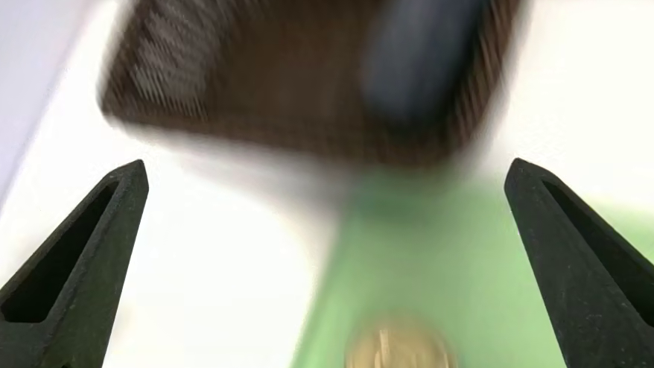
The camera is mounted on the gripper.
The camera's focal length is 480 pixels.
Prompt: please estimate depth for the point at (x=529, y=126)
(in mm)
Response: 333 mm.

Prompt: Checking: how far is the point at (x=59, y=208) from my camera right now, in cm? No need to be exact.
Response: 49 cm.

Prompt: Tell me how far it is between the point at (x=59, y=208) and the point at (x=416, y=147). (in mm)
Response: 408 mm.

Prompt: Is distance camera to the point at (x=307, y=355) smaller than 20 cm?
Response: No.

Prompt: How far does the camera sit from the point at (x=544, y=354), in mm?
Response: 283 mm.

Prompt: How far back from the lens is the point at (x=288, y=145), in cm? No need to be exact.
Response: 28 cm.

